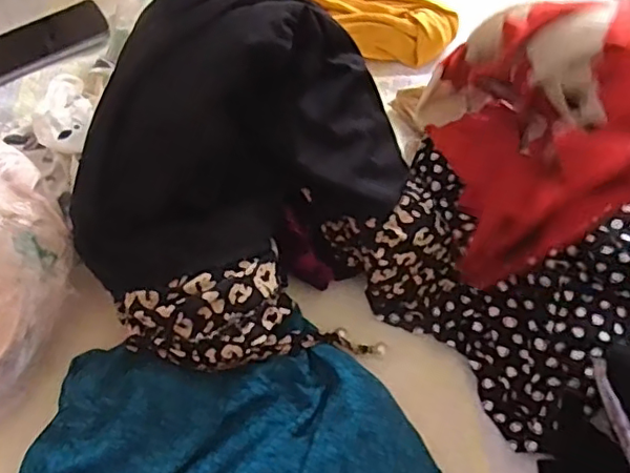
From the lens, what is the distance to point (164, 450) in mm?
400

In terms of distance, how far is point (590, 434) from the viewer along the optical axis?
44.5 cm

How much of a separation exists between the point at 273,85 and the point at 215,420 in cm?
22.9

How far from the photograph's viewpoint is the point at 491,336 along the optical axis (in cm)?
46.5

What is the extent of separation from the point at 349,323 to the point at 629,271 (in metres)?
0.212

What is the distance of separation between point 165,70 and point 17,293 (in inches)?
7.16

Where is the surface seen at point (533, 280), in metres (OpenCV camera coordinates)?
(0.159, 0.031, 0.474)

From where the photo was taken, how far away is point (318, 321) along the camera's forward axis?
470 mm

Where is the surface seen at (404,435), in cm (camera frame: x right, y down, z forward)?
(5.7, 13.1, 42.1)

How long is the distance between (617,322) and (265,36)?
0.335 meters

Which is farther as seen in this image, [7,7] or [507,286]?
[7,7]

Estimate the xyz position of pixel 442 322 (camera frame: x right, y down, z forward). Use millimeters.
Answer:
(92, 63, 472)

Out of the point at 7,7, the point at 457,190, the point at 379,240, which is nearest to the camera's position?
the point at 379,240

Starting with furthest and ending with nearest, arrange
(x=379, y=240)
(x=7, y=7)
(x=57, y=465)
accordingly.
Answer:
(x=7, y=7), (x=379, y=240), (x=57, y=465)

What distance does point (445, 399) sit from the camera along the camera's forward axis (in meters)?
0.454

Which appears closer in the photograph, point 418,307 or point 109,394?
point 109,394

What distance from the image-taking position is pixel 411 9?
2.052 ft

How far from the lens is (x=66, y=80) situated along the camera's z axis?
1.747 feet

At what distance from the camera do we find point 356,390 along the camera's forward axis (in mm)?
425

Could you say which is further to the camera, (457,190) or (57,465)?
(457,190)

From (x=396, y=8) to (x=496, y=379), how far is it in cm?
38.4

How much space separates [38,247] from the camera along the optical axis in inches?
15.78

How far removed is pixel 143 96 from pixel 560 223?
10.66 inches
